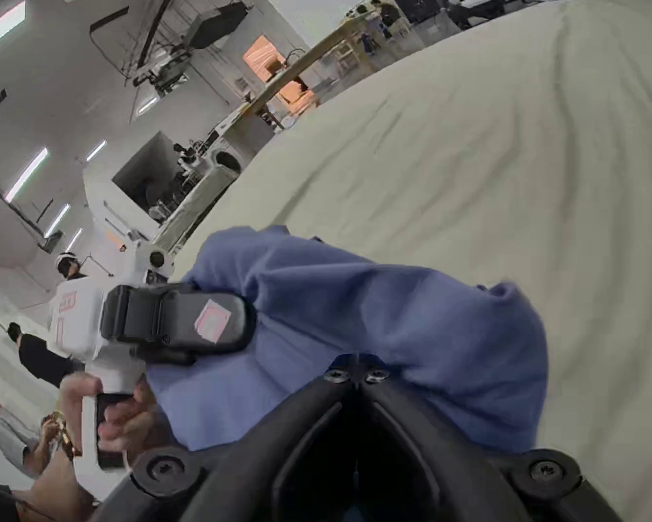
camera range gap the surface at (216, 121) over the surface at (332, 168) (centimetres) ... 649.8
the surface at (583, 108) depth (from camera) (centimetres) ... 14.4
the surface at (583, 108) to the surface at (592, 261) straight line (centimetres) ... 16.6
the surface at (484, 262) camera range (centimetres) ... 15.2
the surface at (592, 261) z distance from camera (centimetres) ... 9.9
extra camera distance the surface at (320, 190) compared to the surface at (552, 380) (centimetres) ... 31.4
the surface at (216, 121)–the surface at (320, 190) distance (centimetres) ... 823.0
